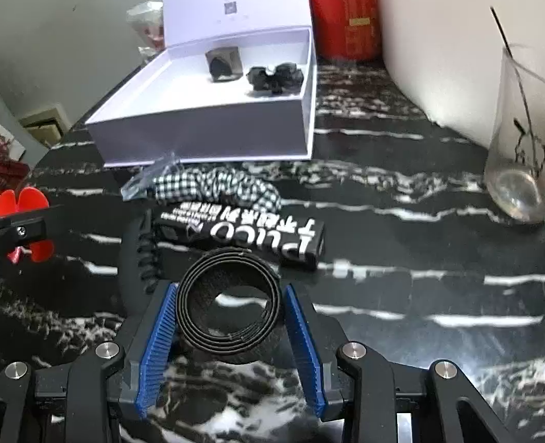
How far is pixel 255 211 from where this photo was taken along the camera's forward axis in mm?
214

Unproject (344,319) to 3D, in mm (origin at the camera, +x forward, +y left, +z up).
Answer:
(173, -42, -56)

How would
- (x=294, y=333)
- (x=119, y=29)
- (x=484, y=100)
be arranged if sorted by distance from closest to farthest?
(x=294, y=333)
(x=484, y=100)
(x=119, y=29)

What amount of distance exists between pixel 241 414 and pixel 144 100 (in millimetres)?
381

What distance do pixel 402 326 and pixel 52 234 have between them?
206 millimetres

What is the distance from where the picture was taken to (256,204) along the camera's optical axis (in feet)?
0.703

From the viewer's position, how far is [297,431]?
5.25 inches

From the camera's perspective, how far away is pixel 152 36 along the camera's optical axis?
1.401 feet

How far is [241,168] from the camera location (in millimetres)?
276

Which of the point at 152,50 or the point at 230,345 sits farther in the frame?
the point at 152,50

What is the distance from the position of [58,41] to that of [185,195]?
2.759ft

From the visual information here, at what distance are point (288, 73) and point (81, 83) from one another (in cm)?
75.5

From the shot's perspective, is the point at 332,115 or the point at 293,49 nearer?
the point at 332,115

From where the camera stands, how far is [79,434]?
43 mm

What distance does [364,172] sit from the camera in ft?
0.826

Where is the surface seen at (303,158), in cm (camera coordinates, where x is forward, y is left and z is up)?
(27.3, -2.8, 5.4)

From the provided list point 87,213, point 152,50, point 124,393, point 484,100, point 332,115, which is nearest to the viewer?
point 124,393

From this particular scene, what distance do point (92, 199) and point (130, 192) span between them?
0.062 meters

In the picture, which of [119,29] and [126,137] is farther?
[119,29]

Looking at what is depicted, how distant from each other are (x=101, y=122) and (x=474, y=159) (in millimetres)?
358

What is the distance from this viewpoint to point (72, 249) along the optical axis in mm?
238

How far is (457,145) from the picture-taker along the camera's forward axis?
0.853 ft

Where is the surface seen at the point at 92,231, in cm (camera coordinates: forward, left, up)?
(25.0, 15.9, -1.0)
